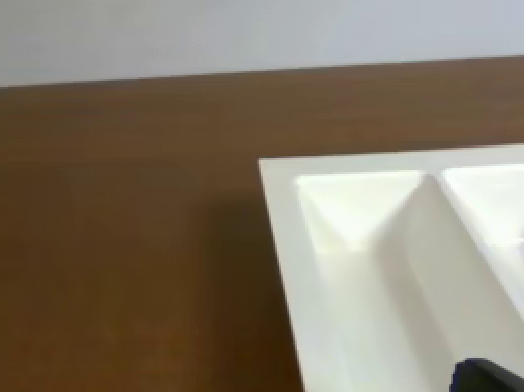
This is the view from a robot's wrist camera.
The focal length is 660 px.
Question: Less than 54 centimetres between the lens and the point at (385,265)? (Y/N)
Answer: Y

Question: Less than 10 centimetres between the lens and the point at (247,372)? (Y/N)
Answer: N

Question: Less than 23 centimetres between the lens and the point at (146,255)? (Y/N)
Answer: N

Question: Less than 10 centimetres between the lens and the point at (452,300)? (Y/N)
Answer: N

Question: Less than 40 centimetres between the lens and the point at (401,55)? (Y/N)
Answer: N

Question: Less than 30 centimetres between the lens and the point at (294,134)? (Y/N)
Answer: N

